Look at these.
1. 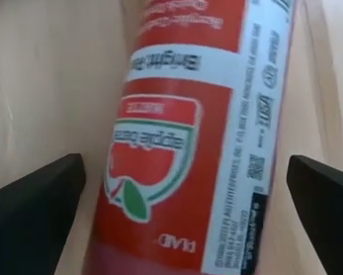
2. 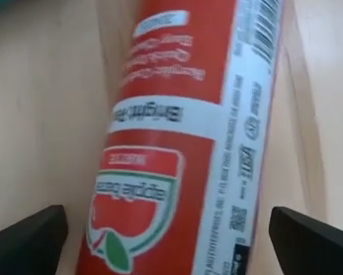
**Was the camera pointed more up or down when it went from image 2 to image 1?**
down

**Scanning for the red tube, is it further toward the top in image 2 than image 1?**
no

